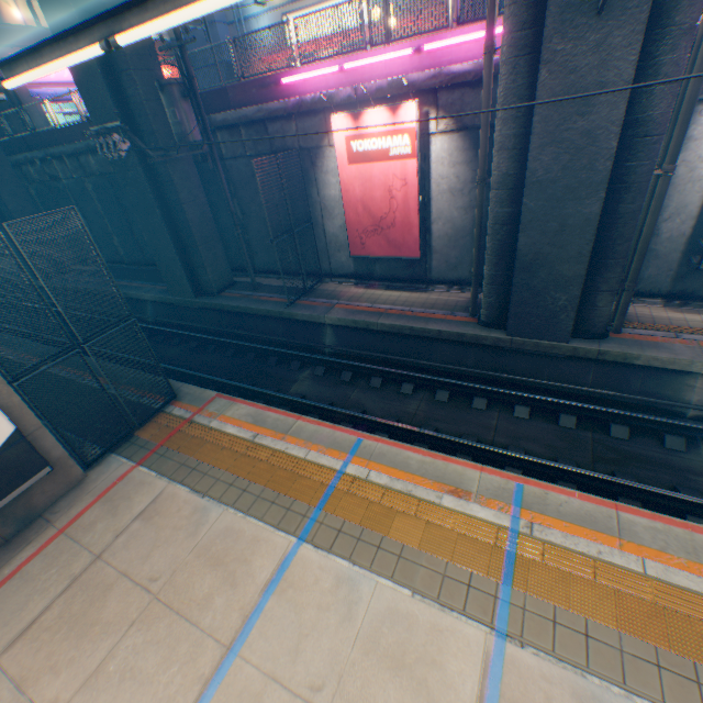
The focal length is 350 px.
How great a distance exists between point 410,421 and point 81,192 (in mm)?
21568

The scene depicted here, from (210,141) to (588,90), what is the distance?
432 inches

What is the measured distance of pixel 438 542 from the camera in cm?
540

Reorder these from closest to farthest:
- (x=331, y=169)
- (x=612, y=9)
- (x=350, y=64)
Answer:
1. (x=612, y=9)
2. (x=350, y=64)
3. (x=331, y=169)

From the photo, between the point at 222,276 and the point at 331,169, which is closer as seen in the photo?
the point at 331,169

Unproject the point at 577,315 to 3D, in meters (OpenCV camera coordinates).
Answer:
(5.76, -0.91, 8.98)

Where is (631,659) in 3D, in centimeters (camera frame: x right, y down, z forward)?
(321, 354, 404)

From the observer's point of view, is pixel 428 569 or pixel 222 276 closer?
pixel 428 569

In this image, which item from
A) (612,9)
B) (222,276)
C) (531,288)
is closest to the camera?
(612,9)

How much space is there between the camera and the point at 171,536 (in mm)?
6059

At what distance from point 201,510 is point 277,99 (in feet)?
41.9

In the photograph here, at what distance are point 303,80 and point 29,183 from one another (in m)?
19.9

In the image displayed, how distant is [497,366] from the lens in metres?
10.1

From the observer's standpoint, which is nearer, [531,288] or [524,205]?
[524,205]

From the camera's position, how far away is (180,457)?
7.60 m

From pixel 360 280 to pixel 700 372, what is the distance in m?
10.2

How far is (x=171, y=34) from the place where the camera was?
3019 cm

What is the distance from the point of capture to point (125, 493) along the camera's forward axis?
22.8 feet

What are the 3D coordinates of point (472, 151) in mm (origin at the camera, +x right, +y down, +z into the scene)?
(3461, -5716, 10023)

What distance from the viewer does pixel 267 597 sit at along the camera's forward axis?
16.6ft

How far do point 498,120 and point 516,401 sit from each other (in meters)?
6.57

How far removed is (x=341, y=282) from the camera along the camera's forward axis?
14.4m

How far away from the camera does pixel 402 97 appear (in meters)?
10.0
